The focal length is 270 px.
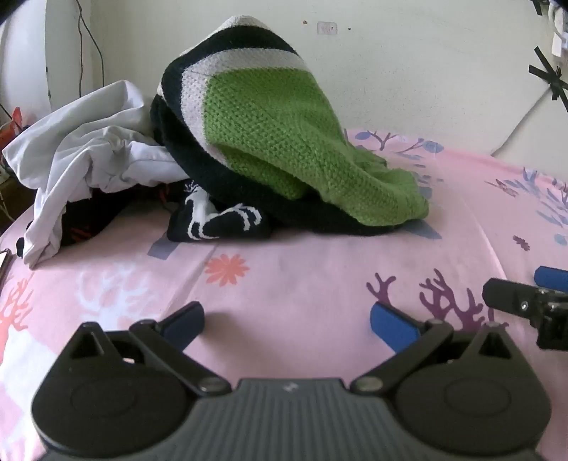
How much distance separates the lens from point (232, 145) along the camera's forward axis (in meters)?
0.16

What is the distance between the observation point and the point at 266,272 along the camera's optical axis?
6.87 inches

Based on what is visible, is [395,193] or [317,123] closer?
[317,123]

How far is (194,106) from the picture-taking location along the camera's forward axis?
147 millimetres

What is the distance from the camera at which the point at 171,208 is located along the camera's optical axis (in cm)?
23.6

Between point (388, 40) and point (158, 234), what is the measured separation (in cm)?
46.0

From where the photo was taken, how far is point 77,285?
0.500ft

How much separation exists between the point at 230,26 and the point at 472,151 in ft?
1.62

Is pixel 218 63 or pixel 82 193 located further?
pixel 82 193

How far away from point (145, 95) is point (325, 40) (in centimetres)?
31.5

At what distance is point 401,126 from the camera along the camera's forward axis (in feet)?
1.40

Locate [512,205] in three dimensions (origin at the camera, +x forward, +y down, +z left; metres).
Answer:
(0.280, -0.051, -0.318)

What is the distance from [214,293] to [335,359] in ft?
0.27

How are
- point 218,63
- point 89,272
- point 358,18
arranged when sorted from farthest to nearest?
point 358,18
point 89,272
point 218,63

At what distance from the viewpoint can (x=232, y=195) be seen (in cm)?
18.7

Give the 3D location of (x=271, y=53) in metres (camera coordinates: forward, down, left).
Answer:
(0.148, -0.129, 0.014)

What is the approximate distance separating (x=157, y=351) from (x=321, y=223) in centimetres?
15.6

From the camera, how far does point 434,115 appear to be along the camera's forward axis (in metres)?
0.40

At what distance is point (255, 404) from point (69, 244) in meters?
0.25

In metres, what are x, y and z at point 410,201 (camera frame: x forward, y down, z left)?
(0.199, -0.032, -0.096)

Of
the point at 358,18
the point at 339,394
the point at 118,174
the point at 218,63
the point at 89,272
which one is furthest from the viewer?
the point at 358,18

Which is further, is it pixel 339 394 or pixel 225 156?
pixel 225 156

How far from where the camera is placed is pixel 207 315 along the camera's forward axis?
0.14 meters
